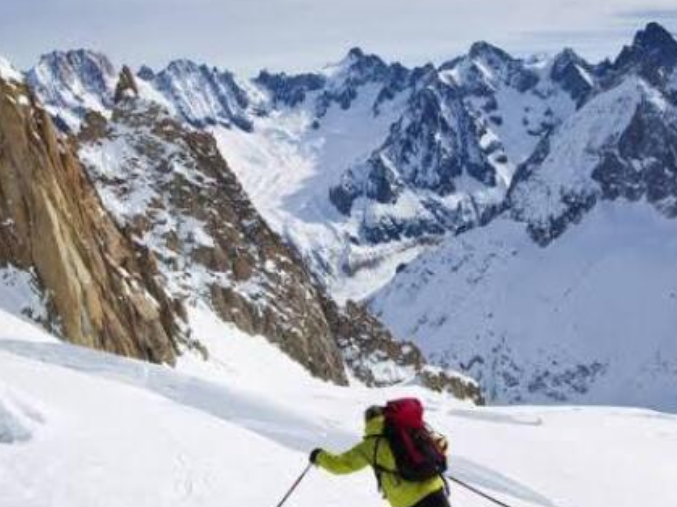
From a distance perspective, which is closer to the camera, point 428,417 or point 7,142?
point 428,417

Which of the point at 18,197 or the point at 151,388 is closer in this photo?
the point at 151,388

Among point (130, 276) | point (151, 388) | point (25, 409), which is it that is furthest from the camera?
point (130, 276)

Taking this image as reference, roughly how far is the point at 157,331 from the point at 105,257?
686 centimetres

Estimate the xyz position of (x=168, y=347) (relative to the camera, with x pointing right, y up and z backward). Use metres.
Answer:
(-12.79, -7.13, -76.73)

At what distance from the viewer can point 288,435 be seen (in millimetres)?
24985

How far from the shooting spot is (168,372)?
1195 inches

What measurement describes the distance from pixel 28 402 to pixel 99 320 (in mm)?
51293

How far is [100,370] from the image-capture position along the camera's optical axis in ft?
97.8

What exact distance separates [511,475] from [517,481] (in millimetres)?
658

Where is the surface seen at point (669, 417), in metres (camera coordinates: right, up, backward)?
(14.89, -7.38, -45.95)

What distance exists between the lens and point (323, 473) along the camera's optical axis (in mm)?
18083

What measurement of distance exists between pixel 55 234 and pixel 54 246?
807 millimetres

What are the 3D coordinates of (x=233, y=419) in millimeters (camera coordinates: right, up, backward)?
(-2658, -4194, -25739)

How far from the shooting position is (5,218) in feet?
217

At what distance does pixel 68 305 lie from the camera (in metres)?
64.8

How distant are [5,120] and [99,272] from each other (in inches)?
475

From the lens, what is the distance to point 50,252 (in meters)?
65.6

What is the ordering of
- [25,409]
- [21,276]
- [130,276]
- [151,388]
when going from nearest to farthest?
1. [25,409]
2. [151,388]
3. [21,276]
4. [130,276]

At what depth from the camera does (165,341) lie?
76613mm

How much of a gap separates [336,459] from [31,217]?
58384mm

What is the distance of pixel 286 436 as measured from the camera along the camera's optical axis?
24.7 m

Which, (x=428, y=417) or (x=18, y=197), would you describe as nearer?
(x=428, y=417)
